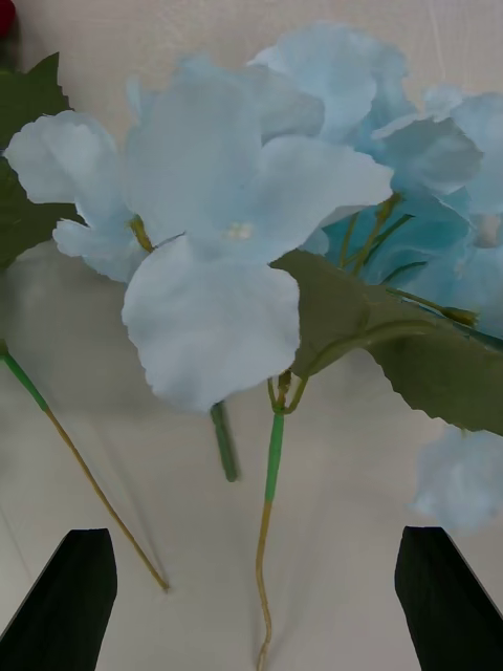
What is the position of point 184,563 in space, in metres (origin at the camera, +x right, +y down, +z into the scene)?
(-0.036, 0.134, 0.242)

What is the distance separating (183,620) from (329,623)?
0.09 m

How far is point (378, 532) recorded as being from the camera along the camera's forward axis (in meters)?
0.20

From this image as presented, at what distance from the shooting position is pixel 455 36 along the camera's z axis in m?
0.14

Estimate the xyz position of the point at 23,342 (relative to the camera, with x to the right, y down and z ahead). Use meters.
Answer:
(-0.131, 0.003, 0.242)

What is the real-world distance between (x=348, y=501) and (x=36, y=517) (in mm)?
213

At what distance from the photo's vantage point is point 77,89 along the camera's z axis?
19.1 cm

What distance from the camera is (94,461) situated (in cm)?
24.6

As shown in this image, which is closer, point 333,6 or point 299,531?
point 333,6

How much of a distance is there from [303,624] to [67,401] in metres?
0.18

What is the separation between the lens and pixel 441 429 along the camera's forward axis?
174 mm

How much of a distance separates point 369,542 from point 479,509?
0.174ft

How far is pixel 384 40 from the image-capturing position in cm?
14.7

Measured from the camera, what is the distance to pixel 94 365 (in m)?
0.23

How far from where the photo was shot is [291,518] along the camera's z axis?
210 millimetres

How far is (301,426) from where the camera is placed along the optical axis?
19.5 centimetres

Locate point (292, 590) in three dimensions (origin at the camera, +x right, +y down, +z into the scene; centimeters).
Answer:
(2.5, 13.7, 22.1)

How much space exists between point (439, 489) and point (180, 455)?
0.421ft

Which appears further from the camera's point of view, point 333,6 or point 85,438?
point 85,438

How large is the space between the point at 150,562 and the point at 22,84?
0.883ft
